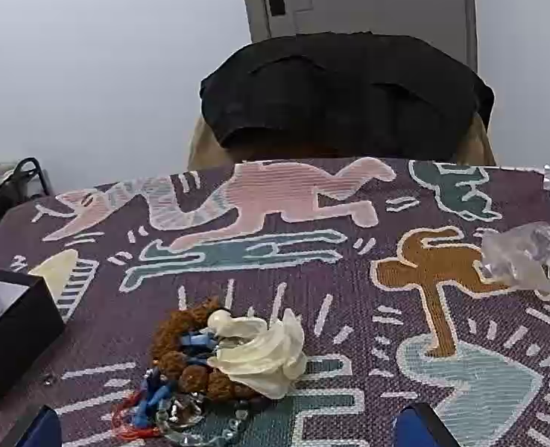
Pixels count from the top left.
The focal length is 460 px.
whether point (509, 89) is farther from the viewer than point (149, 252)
Yep.
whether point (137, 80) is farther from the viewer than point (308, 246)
Yep.
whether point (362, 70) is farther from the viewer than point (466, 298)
Yep.
